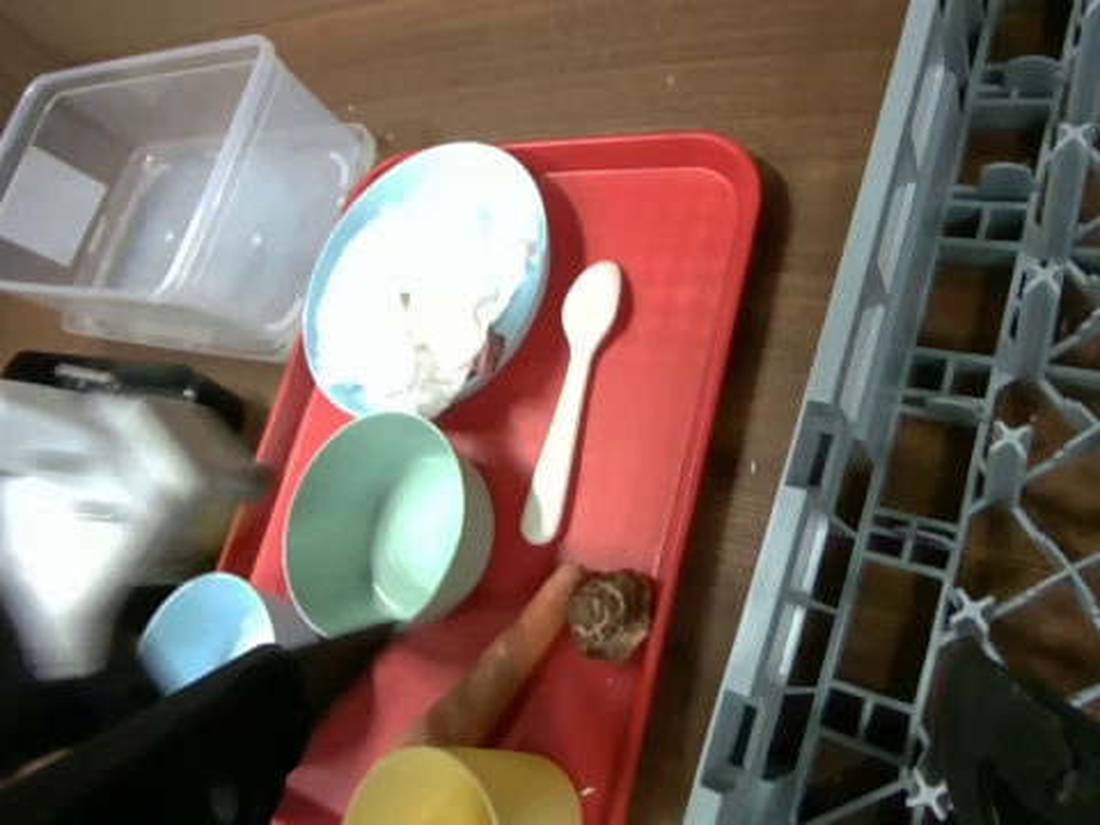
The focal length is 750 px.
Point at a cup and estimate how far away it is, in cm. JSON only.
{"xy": [390, 519], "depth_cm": 41.3}
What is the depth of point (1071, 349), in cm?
29.3
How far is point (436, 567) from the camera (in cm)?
40.0
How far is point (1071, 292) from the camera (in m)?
0.304
